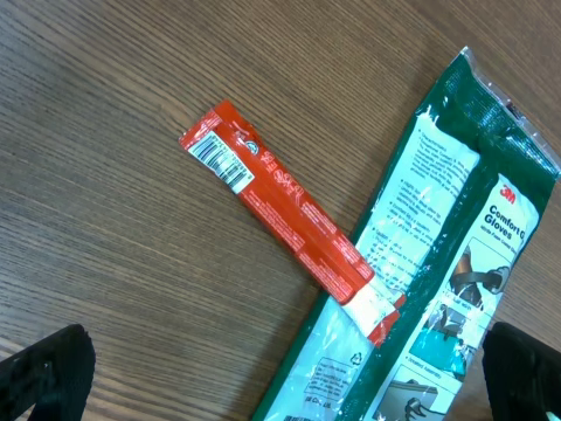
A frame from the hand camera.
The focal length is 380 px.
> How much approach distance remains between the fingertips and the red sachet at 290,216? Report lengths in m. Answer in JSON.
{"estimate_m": 0.108}
